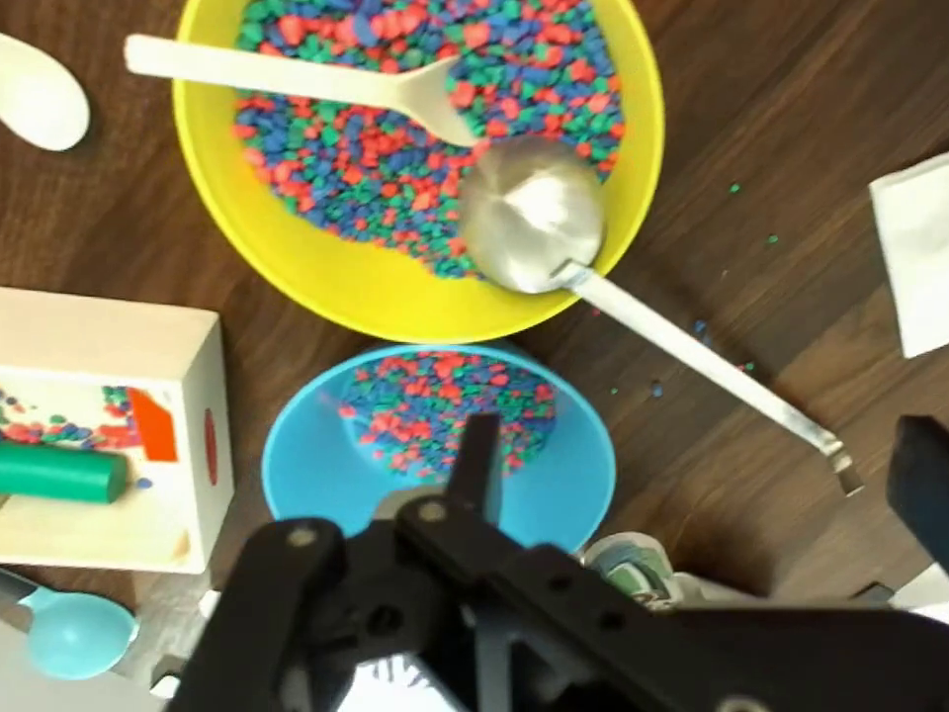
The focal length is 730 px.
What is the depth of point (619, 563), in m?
0.469
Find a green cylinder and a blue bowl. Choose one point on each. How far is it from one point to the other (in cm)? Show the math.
Green cylinder: at (52, 472), depth ≈ 39.1 cm
Blue bowl: at (562, 503), depth ≈ 41.2 cm
Gap across the image ≈ 27.5 cm
Depth gap = 41.2 - 39.1 = 2.1 cm
Distance = sqrt(gap across the image^2 + depth gap^2) = sqrt(27.5^2 + 2.1^2) = 27.6 cm
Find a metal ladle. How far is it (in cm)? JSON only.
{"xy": [534, 214], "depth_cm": 28.8}
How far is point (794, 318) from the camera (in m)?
0.407
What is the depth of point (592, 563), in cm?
48.4
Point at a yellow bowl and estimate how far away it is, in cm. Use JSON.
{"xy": [335, 286], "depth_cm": 31.0}
